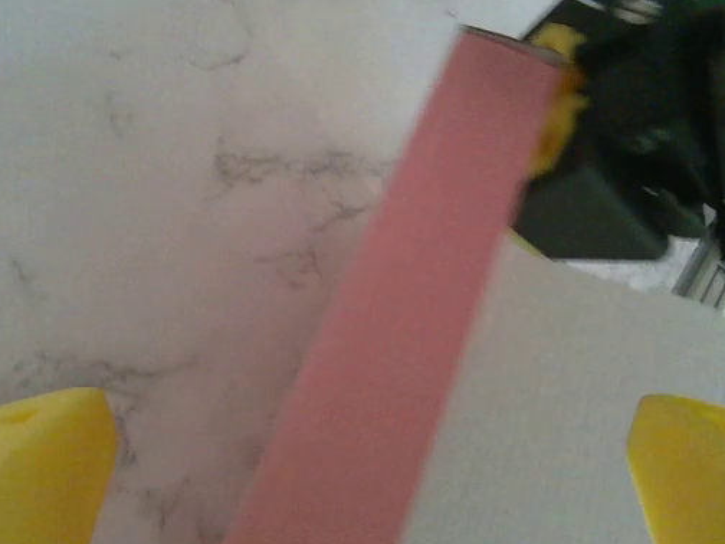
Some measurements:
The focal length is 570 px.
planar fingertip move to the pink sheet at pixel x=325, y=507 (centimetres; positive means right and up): [-0.8, -1.9]
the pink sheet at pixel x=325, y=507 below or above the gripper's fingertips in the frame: below
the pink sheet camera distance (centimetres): 10.2
